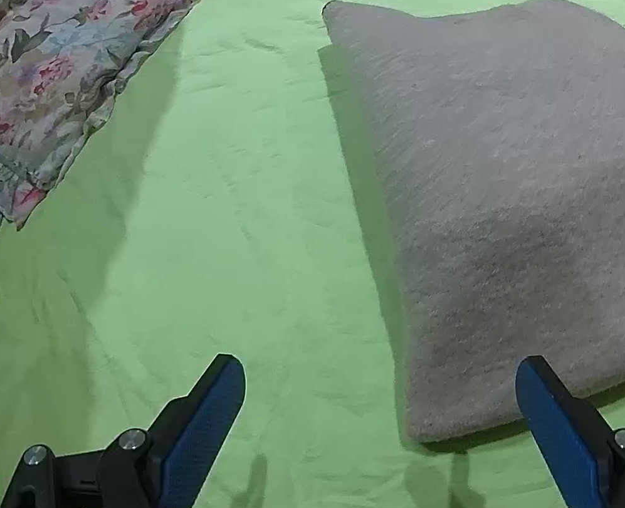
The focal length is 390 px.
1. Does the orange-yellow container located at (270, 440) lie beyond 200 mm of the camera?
Not in frame.
2. Give me the range from the camera to pixel (83, 206). A rough figure will do.
338 mm.
3. What distance is pixel (137, 121) from the camera at? A rough figure will do.
372 mm.
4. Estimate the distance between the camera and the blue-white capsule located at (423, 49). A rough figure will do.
Blue-white capsule not found.
5. Find the depth of the light green sheet located at (237, 234). A rough figure will do.
257 mm.
